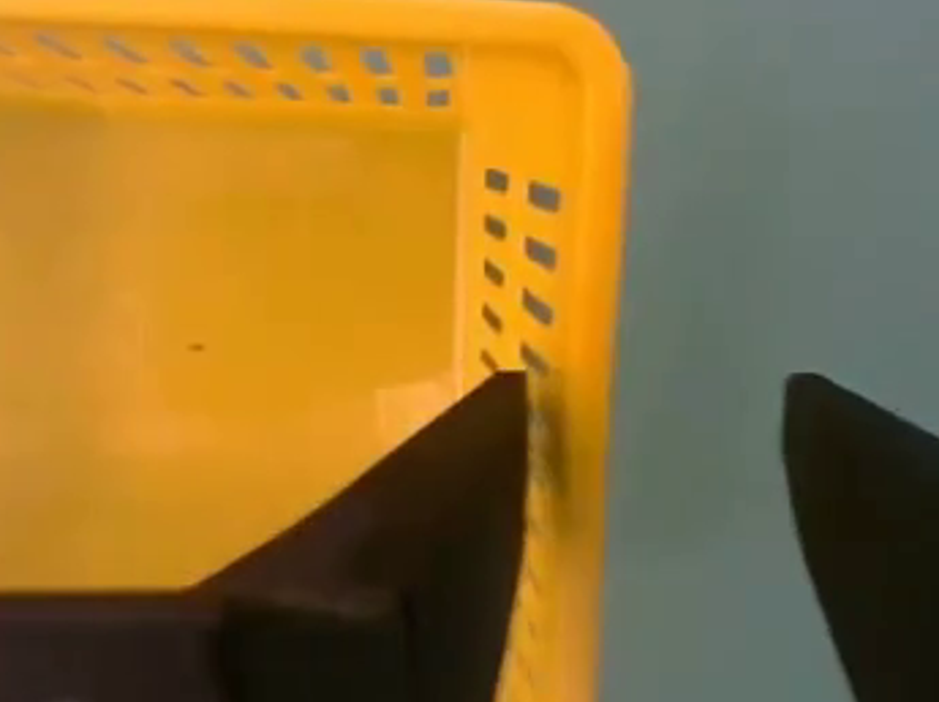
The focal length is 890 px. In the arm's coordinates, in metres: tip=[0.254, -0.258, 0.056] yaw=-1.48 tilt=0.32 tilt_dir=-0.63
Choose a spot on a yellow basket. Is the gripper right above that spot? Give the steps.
Yellow basket: pixel (112, 306)
Going straight down, the gripper lands at: (551, 310)
Gap right in the picture ≈ -0.080 m
Gap up in the picture ≈ 0.007 m
Picture right, in the arm's axes = (cos(yaw), sin(yaw)) = (cos(-1.48), sin(-1.48)) = (0.091, -0.996)
Picture up, in the arm's axes = (-sin(yaw), cos(yaw)) = (0.996, 0.091)
Move = gap right × picture right + gap up × picture up = -0.080 × (0.091, -0.996) + 0.007 × (0.996, 0.091) = (0.000, 0.080) m
Target = tip + move = (0.254, -0.258) + (0.000, 0.080) = (0.254, -0.178) m
Distance to move = √(0.000² + 0.080²) = 0.080 m
Lined up (within 0.02 m)? 0.080 ≥ 0.02, so no
